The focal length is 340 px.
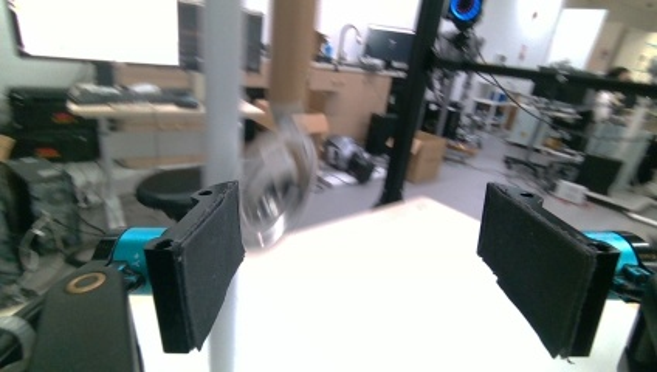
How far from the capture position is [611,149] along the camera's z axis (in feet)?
9.871

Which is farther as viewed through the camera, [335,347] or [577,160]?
[577,160]

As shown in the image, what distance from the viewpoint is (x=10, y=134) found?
2.170 m

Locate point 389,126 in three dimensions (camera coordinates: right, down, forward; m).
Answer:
(0.594, -0.578, 3.283)

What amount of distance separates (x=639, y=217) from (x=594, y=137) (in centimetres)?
84.0

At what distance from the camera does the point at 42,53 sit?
138.2 centimetres

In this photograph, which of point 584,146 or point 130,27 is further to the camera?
point 584,146

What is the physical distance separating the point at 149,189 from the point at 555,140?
3986 mm

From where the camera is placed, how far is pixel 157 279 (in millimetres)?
65

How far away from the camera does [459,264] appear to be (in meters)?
0.615

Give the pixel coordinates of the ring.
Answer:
[276,186]

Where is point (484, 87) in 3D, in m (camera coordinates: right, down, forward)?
(2.217, -1.399, 4.775)

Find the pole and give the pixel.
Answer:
(220, 86)

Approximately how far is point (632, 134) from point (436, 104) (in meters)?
1.709

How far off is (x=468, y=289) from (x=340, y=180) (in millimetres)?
2098

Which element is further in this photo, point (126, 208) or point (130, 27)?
point (126, 208)

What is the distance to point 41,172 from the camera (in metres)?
1.418

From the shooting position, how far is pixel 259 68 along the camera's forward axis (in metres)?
1.970

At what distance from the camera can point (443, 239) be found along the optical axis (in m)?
0.693
